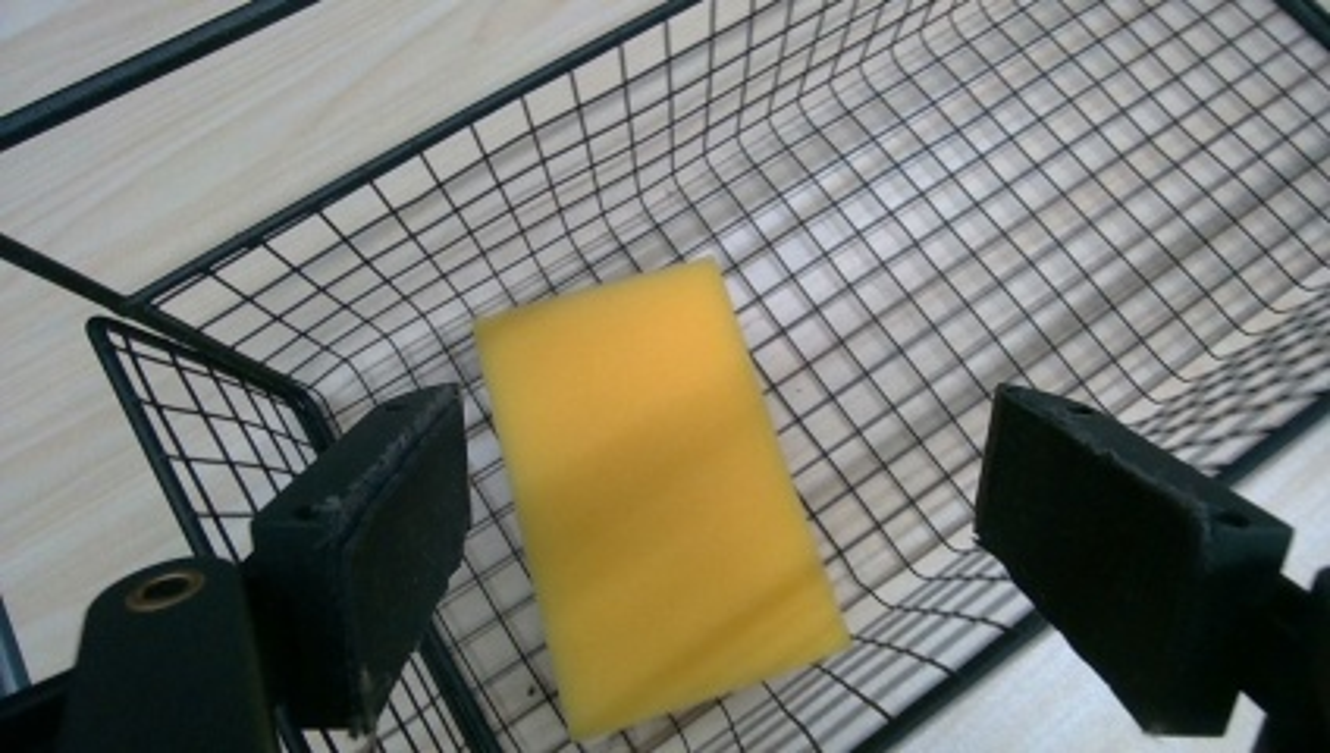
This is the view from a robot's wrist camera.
From the image, the width of the yellow rectangular foam sponge is estimated at 6.6 centimetres.
The camera sees the yellow rectangular foam sponge at a depth of 15.8 centimetres.
Judging from the image, the yellow rectangular foam sponge is about 10.2 centimetres long.
The camera sees the basket at a depth of 22.4 centimetres.
